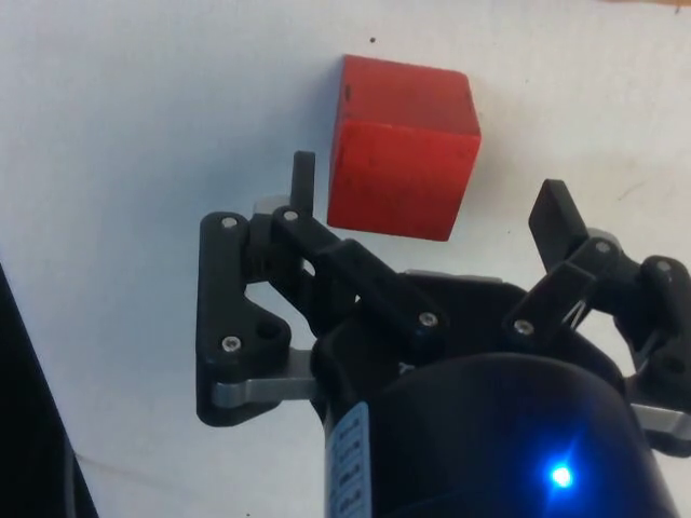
From the camera, how far is the cube? Use cm.
Around 22.9 cm
Check whether the width of the cube is under 10 cm.
Yes
